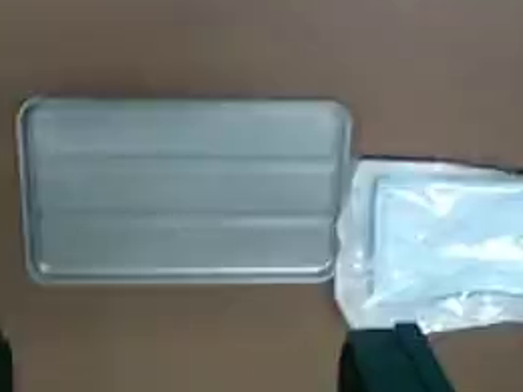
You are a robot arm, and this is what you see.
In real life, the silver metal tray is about nine inches long.
